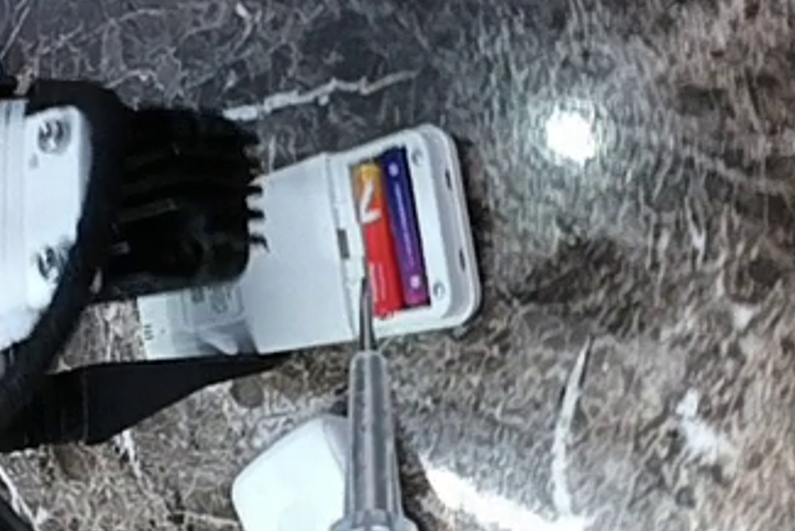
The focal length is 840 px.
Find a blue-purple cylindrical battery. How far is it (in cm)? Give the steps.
Position in the image: (395, 162)
Endpoints: (391, 150), (418, 305)
Size in the image = sqrt((418 - 391)^2 + (305 - 150)^2) = 157 px
Real size ≈ 4.3 cm
Distance = focal length * real size / size in the image = 840 * 4.3 / 157 = 23.0 cm
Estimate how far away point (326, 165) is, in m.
0.243
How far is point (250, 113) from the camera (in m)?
0.294
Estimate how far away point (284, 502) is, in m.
0.245
